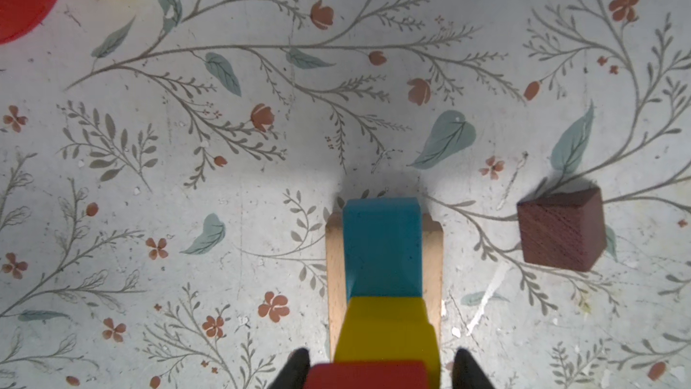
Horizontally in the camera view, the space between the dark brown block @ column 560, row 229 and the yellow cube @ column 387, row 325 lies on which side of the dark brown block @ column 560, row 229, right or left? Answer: left
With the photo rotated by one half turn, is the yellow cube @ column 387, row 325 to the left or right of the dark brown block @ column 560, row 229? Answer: right
